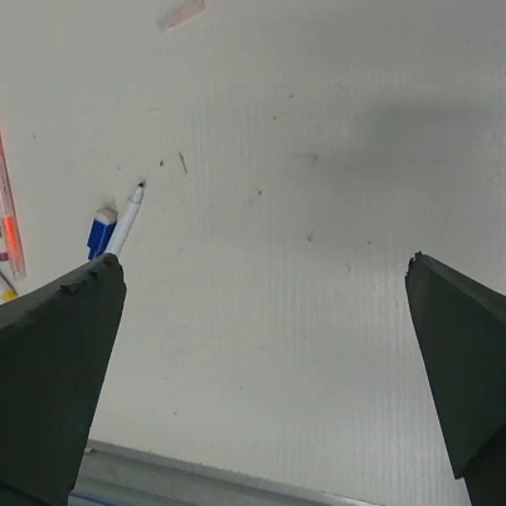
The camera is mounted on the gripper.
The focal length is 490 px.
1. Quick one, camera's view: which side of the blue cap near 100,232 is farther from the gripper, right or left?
left
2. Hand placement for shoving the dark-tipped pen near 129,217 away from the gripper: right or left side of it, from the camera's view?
right
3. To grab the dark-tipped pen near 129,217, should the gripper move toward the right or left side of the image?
left
